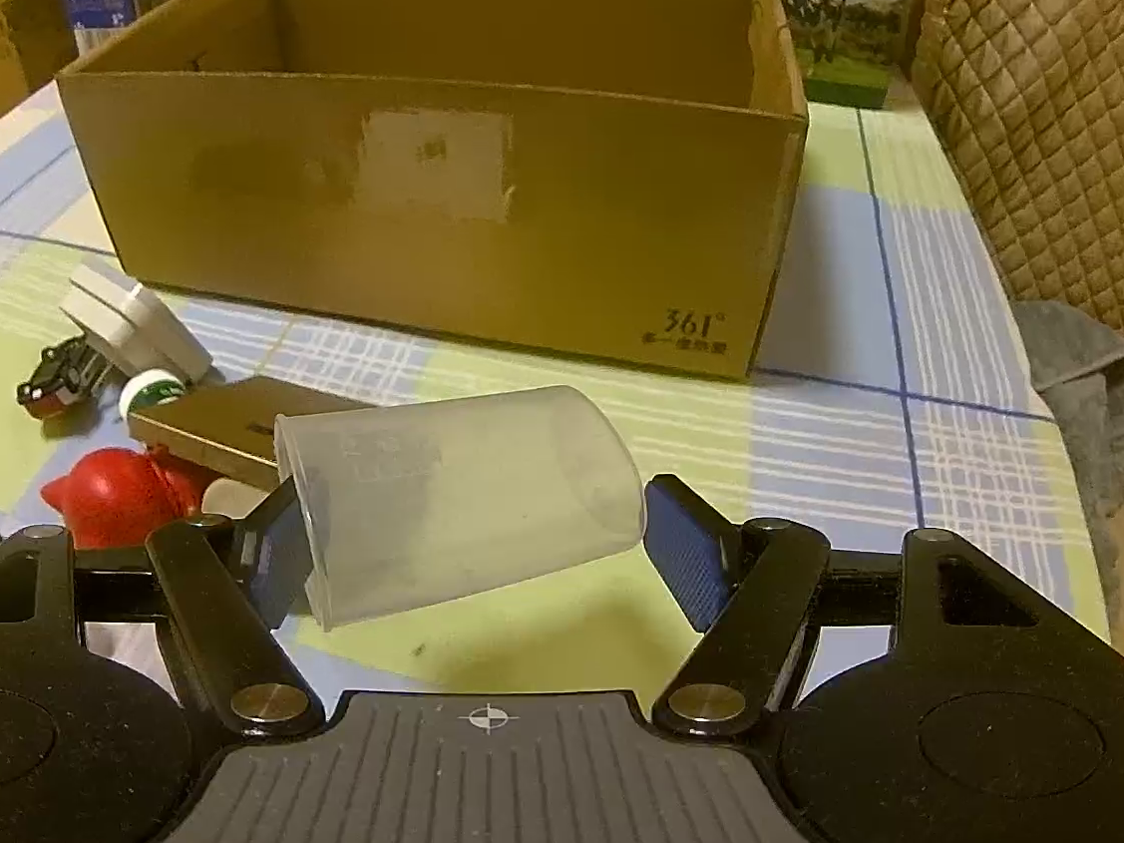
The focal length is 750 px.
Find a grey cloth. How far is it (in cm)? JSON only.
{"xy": [1089, 376], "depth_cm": 56.1}
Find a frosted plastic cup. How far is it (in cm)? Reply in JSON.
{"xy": [430, 502], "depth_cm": 12.8}
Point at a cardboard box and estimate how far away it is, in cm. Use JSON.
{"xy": [519, 142], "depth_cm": 26.8}
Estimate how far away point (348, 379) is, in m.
0.332
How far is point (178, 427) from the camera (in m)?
0.240
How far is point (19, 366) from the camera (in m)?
0.339
